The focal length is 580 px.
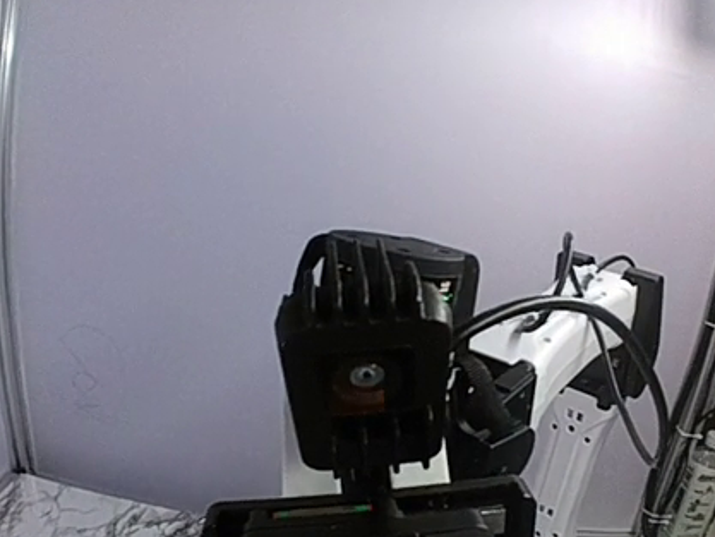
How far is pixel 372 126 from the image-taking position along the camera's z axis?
681 millimetres

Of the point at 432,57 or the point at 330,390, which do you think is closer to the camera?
the point at 330,390

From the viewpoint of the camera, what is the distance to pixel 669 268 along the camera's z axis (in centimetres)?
67.9

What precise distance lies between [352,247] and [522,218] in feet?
1.96

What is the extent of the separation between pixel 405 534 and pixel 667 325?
683 mm

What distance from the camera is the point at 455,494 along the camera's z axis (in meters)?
0.17

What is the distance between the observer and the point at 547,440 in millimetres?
486

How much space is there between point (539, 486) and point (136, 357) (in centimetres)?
56.6

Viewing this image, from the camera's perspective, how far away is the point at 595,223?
67.8 centimetres

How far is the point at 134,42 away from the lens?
2.241 feet

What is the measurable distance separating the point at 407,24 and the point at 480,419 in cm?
52.8

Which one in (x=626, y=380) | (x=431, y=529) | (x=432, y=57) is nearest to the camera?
(x=431, y=529)

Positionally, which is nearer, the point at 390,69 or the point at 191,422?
the point at 390,69

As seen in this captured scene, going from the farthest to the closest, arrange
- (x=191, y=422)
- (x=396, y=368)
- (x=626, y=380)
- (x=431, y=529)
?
(x=191, y=422), (x=626, y=380), (x=431, y=529), (x=396, y=368)

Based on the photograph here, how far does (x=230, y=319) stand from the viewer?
751mm

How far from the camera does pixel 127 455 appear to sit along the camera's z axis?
814 mm

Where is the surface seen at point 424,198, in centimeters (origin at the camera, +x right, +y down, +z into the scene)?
(8.0, -8.5, 69.3)

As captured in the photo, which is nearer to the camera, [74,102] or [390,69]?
[390,69]

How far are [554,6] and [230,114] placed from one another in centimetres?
41.6

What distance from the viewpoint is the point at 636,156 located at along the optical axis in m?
0.66

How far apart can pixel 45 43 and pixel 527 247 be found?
70.7 centimetres

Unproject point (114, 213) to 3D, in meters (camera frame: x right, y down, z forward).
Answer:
(-0.328, -0.077, 0.735)

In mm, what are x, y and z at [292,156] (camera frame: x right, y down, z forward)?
(-80, -136, 698)
